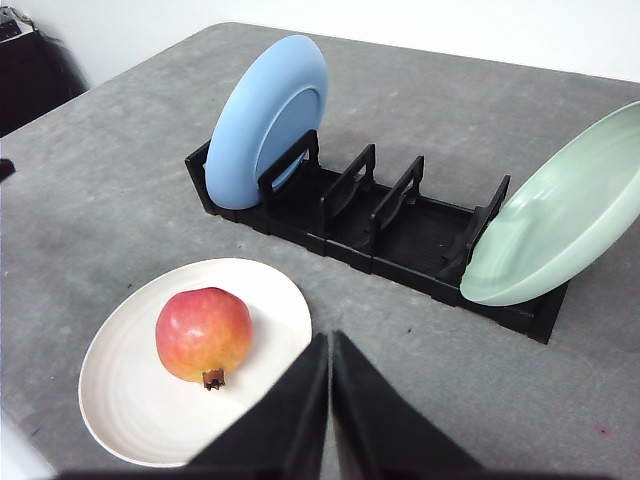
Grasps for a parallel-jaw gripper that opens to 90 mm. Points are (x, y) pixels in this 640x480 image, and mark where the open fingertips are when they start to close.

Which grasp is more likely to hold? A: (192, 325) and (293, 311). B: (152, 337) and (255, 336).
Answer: B

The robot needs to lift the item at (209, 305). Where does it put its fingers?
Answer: [[153, 341], [256, 328]]

